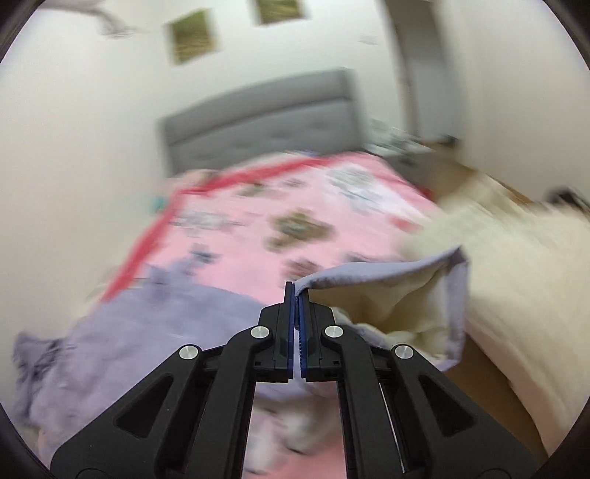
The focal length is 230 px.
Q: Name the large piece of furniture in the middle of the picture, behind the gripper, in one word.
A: bed
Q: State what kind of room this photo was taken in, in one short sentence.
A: It was taken in a bedroom.
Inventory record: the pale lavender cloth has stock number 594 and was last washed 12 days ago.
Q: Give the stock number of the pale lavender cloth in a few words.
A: Stock number 594
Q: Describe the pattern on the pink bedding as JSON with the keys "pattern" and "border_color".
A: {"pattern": "printed motifs", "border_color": "red"}
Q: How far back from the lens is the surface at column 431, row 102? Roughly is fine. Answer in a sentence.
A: The camera is 2.6 m from the surface at column 431, row 102.
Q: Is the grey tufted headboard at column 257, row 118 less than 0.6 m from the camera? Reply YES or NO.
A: NO
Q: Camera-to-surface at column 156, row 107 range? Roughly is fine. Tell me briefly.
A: About 1.4 m from the camera.
